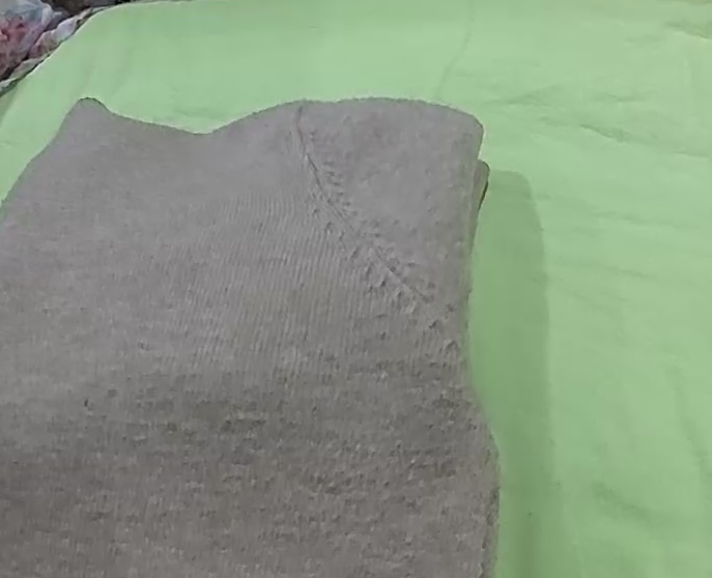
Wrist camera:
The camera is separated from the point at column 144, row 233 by 24.2 cm.
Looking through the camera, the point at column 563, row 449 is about 21.2 cm away.
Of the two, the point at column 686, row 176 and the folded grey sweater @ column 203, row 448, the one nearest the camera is the folded grey sweater @ column 203, row 448.
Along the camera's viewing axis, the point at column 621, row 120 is 32.8 cm out.
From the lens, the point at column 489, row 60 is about 37.9 cm away.
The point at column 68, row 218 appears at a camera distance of 25.2 cm.
